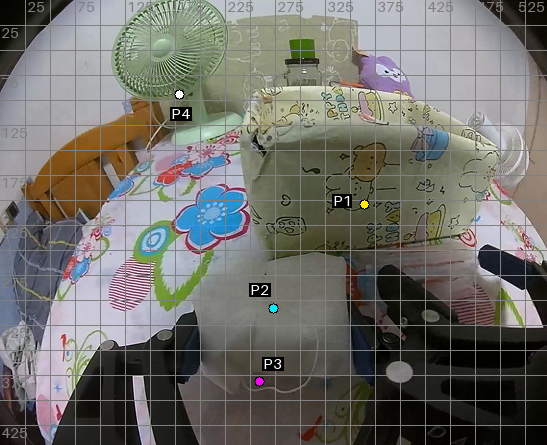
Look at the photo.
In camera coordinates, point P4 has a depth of 28.4 centimetres.
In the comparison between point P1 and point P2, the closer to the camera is point P2.
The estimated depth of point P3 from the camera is 10.0 centimetres.
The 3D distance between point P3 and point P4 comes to 42.2 centimetres.
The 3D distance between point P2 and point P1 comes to 7.7 centimetres.
